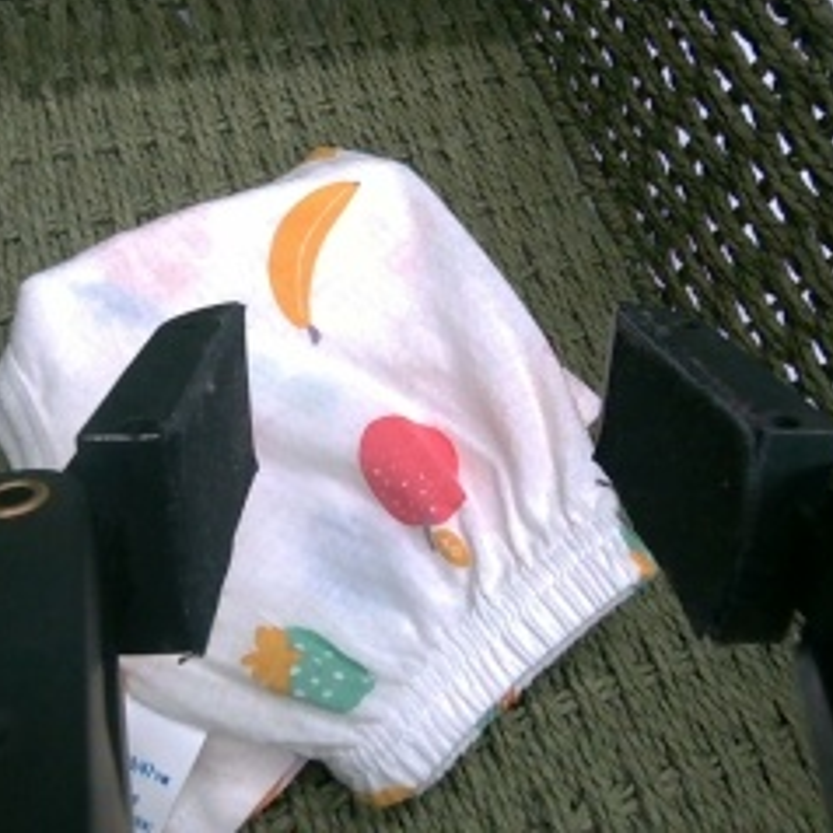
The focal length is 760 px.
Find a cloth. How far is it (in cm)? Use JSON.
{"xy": [383, 292], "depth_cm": 20.6}
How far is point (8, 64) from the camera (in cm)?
23.6
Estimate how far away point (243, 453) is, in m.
0.11
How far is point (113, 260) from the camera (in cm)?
18.1
